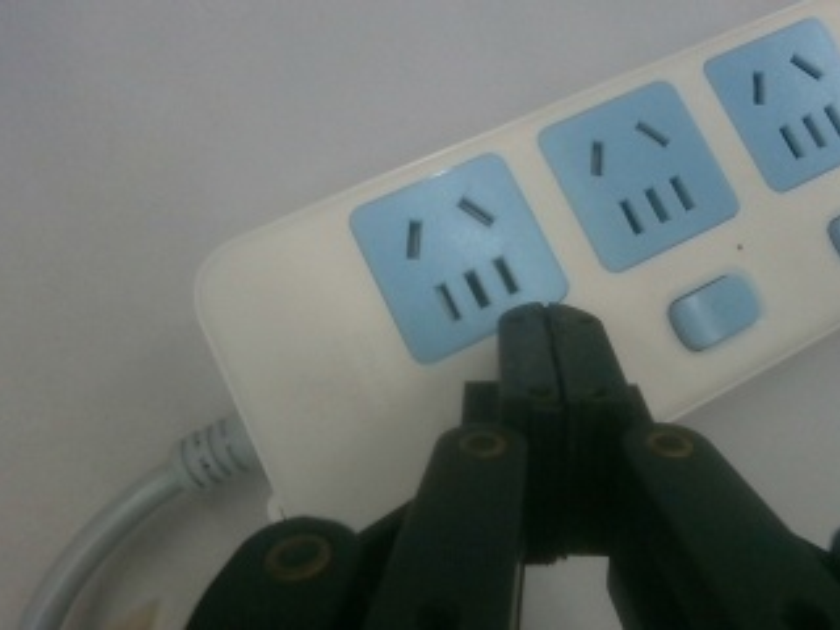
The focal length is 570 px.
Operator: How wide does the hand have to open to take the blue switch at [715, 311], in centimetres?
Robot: 1.2 centimetres
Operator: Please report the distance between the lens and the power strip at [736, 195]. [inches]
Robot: 4.8 inches
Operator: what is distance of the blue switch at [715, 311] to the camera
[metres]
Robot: 0.116 metres
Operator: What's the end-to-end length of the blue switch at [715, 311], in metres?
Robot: 0.019 metres
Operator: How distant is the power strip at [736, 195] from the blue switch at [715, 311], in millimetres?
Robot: 26 millimetres
